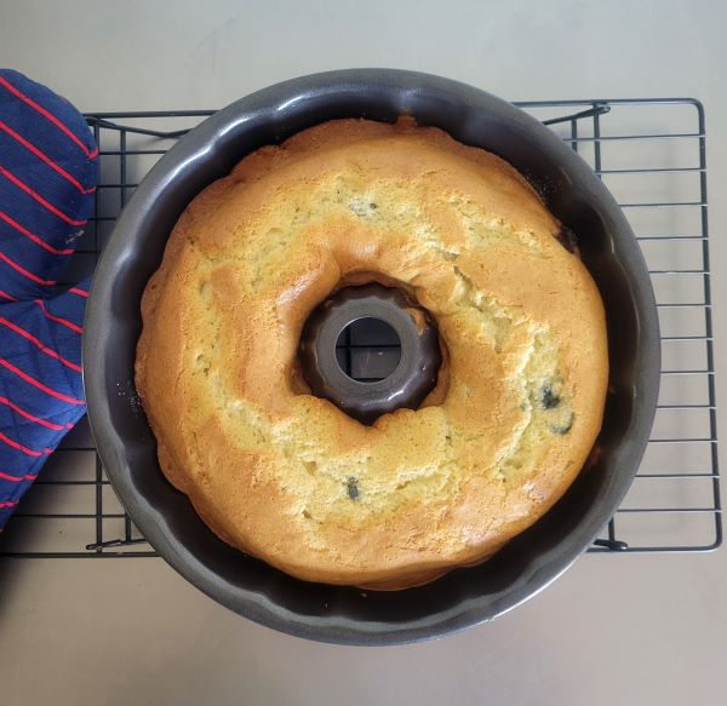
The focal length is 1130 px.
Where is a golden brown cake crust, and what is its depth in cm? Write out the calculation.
Pixel: (405, 453)
Edges: (161, 264), (590, 446)
Size in the image = sqrt((590 - 161)^2 + (446 - 264)^2) = 466 px
Physical size: about 20.8 cm
Distance = focal length * physical size / size in the image = 1130 * 20.8 / 466 = 50.4 cm
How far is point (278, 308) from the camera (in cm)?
50.1
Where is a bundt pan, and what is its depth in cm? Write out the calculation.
Pixel: (253, 573)
Edges: (268, 621), (471, 89)
Size in the image = sqrt((471 - 268)^2 + (621 - 89)^2) = 569 px
Physical size: about 25.8 cm
Distance = focal length * physical size / size in the image = 1130 * 25.8 / 569 = 51.2 cm
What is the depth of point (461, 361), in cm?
50.6
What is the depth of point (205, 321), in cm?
51.1
